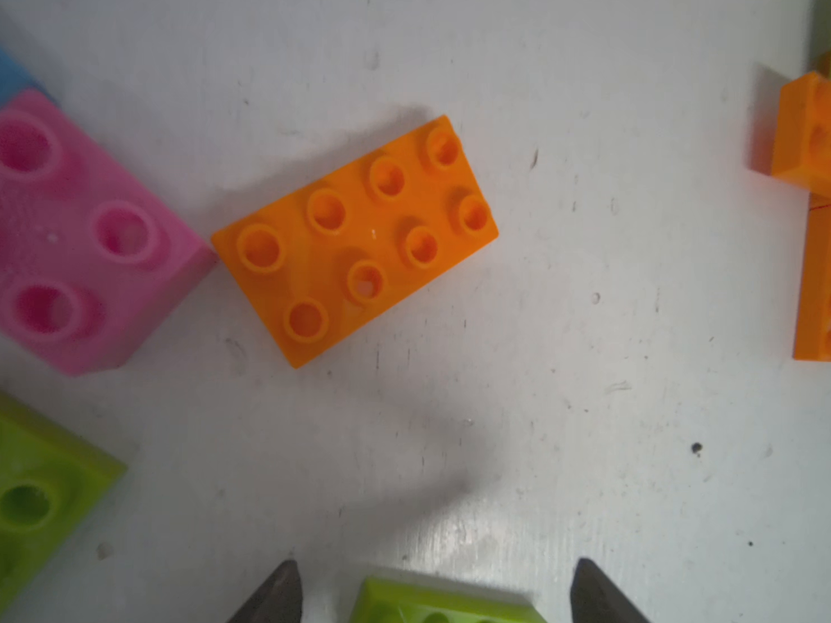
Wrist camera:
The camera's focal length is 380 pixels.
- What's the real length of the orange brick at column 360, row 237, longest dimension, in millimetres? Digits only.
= 61
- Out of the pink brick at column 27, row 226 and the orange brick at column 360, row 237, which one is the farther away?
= orange brick
